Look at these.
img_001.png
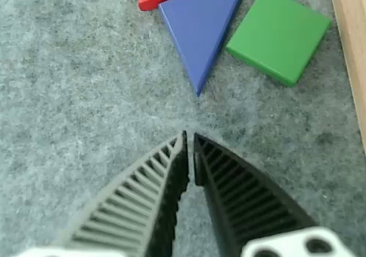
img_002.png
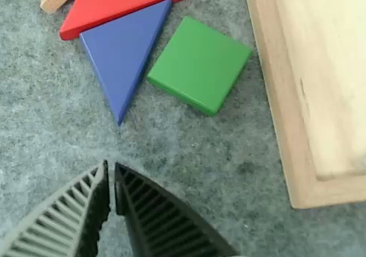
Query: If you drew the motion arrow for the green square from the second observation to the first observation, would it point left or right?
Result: right
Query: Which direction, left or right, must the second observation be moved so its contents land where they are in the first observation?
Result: right
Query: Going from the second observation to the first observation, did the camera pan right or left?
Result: left
